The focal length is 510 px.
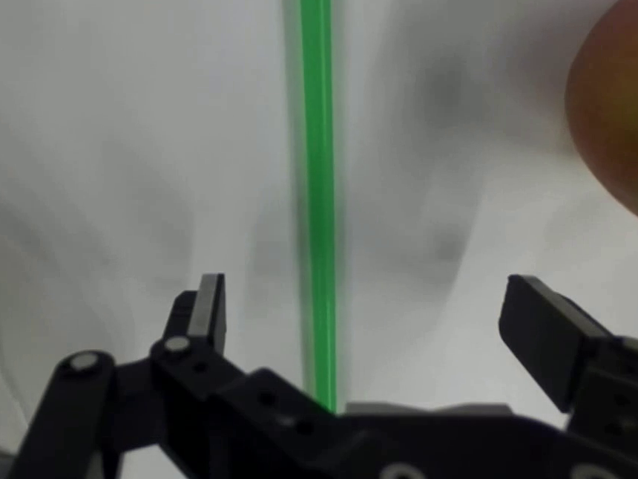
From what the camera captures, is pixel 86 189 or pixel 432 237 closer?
pixel 86 189

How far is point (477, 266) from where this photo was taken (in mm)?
178

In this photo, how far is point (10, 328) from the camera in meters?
0.165

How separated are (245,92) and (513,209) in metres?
0.093

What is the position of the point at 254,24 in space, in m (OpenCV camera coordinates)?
(-0.018, -0.059, 0.137)

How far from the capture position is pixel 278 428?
8.2 cm

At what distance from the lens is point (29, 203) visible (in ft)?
0.487

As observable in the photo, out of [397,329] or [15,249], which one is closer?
[15,249]

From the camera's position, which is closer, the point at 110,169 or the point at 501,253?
the point at 110,169

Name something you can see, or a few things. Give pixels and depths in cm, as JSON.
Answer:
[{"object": "straw", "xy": [319, 185], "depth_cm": 15.8}]

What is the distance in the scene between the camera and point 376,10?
0.459 feet

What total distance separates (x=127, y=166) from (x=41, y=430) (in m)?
0.085

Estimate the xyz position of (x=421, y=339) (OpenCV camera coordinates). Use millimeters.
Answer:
(36, 36, 188)

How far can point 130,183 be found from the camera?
0.493 ft

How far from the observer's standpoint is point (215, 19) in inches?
5.31

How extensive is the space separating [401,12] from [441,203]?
59 mm

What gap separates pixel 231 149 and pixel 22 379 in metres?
0.115

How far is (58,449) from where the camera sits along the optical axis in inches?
3.12
